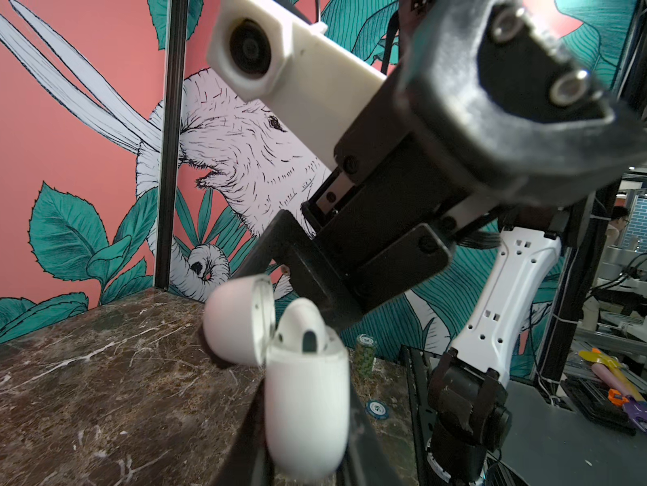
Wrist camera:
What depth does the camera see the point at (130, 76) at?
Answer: 63.1 centimeters
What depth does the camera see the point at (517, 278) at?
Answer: 37.8 centimeters
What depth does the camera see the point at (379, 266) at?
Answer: 13.0 centimeters
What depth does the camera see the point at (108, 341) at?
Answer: 50.8 centimeters
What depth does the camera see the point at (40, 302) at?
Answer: 53.0 centimeters
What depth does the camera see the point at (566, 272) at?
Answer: 60.6 centimeters
